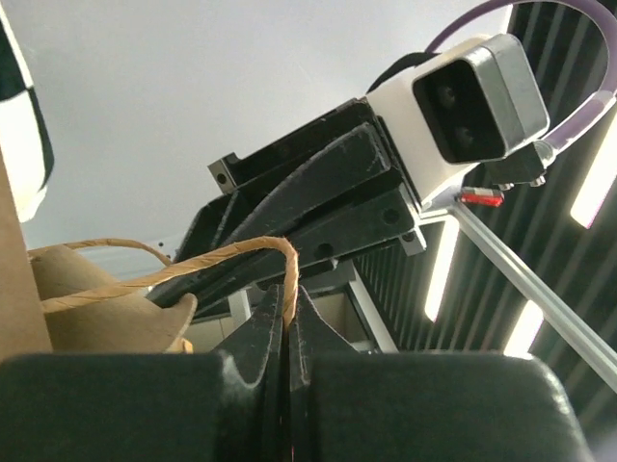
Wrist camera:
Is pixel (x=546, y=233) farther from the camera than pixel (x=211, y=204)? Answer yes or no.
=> Yes
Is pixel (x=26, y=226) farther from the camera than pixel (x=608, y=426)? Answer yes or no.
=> No
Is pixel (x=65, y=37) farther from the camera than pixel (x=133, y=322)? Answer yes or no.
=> Yes
